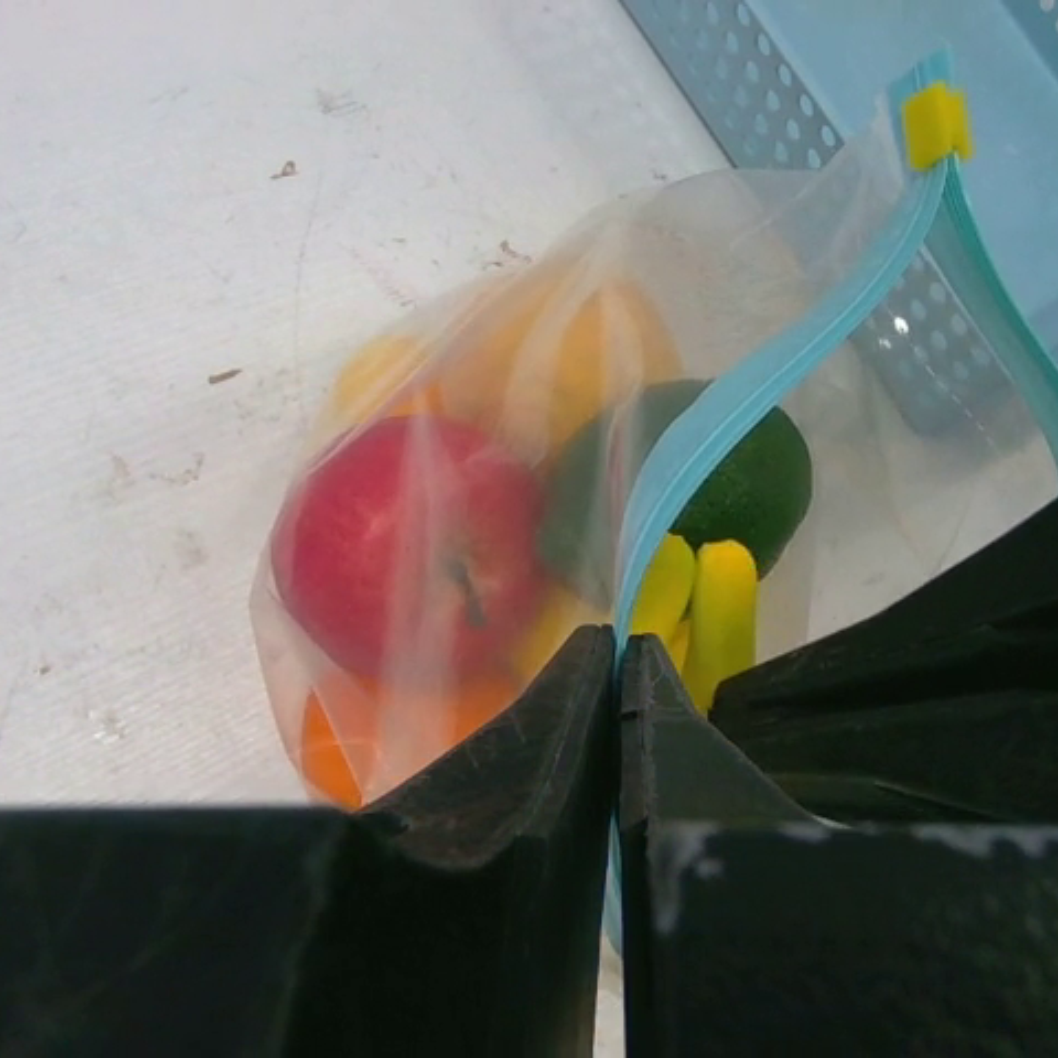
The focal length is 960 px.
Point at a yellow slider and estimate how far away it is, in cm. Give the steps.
Pixel: (931, 122)
Edge pixels: (928, 84), (941, 162)
Apparent span = √((941 - 928)² + (162 - 84)²) = 79 px
Physical span ≈ 1.4 cm
Distance = focal length · physical span / apparent span = 960 · 1.4 / 79 = 17.0 cm
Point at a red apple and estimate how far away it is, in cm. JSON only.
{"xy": [386, 541], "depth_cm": 24.7}
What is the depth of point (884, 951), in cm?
3.0
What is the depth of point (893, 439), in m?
0.43
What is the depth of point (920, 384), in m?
0.43
